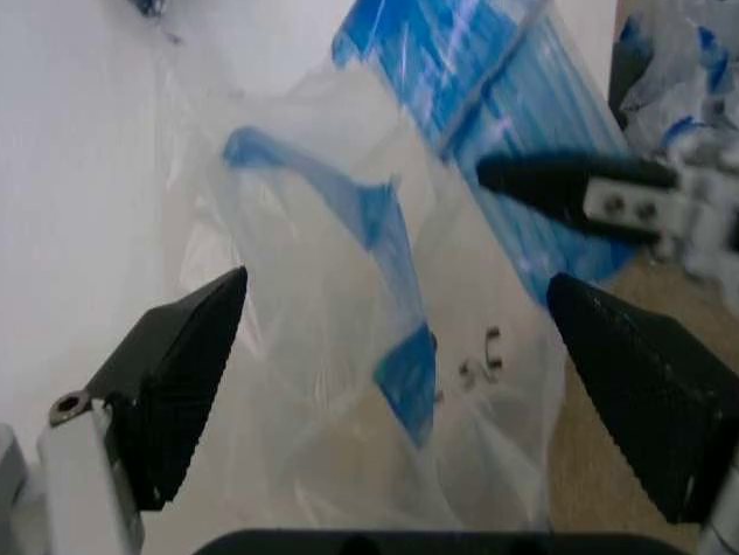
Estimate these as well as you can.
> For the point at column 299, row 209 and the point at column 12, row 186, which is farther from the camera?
The point at column 299, row 209
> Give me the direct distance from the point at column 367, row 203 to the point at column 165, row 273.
6.7 inches
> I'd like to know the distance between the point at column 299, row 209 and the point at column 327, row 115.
2.4 inches
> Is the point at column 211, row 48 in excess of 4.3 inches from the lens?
Yep
